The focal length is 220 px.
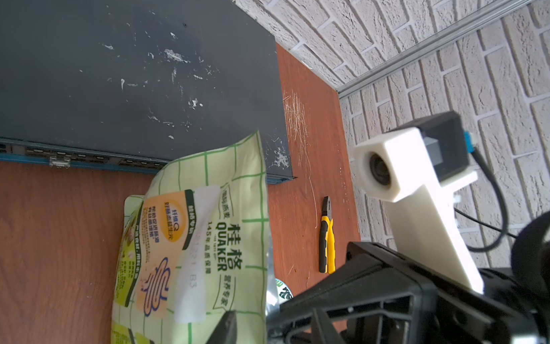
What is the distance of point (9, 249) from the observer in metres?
0.18

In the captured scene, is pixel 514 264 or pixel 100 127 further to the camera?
pixel 100 127

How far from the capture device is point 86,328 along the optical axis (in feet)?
0.67

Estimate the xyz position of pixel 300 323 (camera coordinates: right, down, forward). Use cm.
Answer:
(1.4, 7.7, 11.7)

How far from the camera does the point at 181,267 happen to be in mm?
136

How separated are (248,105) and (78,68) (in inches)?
8.26

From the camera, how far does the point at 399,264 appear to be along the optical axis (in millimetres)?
133

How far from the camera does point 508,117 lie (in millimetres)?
544

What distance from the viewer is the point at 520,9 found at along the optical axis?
0.55 m

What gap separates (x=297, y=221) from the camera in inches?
18.74

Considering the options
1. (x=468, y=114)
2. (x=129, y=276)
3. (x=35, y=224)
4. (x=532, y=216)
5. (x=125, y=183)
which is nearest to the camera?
(x=129, y=276)

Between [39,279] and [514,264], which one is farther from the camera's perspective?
[39,279]

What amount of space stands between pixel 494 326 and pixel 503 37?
29.74 inches

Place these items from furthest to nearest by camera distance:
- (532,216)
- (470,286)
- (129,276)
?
(532,216), (129,276), (470,286)

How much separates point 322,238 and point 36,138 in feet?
1.57

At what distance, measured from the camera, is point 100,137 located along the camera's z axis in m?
0.21

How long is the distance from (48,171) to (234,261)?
22.1cm

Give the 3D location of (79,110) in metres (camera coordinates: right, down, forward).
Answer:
(-0.177, -0.052, 0.209)

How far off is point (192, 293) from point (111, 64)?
236mm

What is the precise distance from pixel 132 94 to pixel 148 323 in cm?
21.0

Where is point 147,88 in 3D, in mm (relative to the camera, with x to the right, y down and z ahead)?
(-143, -87, 260)

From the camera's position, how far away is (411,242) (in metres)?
0.14

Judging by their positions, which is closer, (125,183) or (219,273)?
(219,273)
